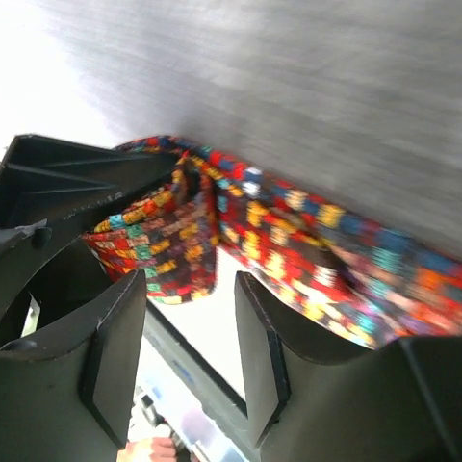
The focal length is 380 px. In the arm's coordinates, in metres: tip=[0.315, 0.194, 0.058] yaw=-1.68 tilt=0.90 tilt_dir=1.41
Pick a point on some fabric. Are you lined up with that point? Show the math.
Fabric: pixel (351, 273)
Where the gripper would land if lowered straight down: (254, 233)
Gap right in the picture ≈ 0.042 m
Gap up in the picture ≈ 0.010 m, after correcting for the viewing angle (in raw pixels, the point is below the landing spot)
Picture right, in the arm's axes = (cos(yaw), sin(yaw)) = (cos(-1.68), sin(-1.68)) = (-0.109, -0.994)
Picture up, in the arm's axes = (-sin(yaw), cos(yaw)) = (0.994, -0.109)
Move = gap right × picture right + gap up × picture up = 0.042 × (-0.109, -0.994) + 0.010 × (0.994, -0.109) = (0.005, -0.043) m
Target = tip + move = (0.315, 0.194) + (0.005, -0.043) = (0.320, 0.151) m
Distance to move = √(0.005² + (-0.043)²) = 0.043 m
Lined up (within 0.02 m)? 0.043 ≥ 0.02, so no
